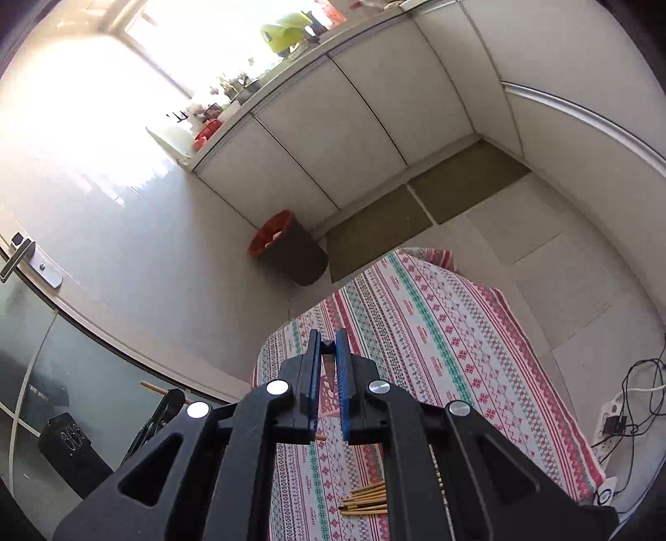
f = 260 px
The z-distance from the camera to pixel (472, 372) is 34.4 cm.
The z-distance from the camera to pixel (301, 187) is 115.4 cm.
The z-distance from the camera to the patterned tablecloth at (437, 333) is 42.7 cm.
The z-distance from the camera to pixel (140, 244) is 65.2 cm.
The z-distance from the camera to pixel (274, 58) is 110.3 cm.
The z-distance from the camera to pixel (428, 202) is 102.1 cm.
